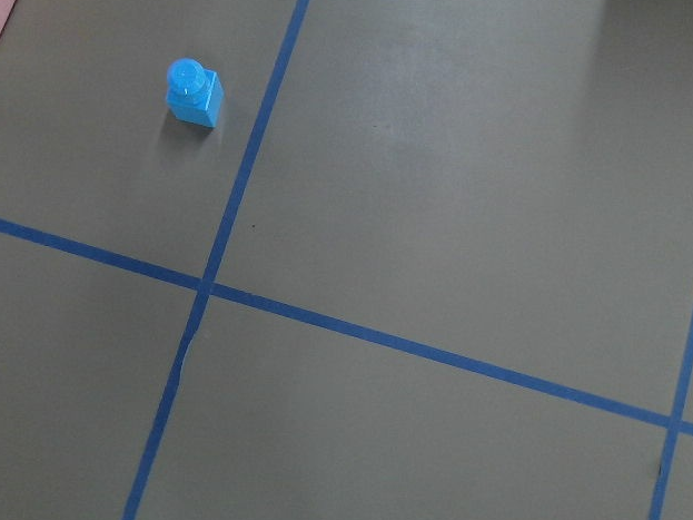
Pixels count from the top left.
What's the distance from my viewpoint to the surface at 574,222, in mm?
Approx. 434 mm
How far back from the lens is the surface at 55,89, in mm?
Approx. 406 mm
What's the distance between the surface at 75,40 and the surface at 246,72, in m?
Approx. 0.138 m
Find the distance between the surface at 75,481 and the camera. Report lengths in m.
Approx. 0.381 m
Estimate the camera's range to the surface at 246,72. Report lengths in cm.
Approx. 42.2 cm
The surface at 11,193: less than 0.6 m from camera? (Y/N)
Y
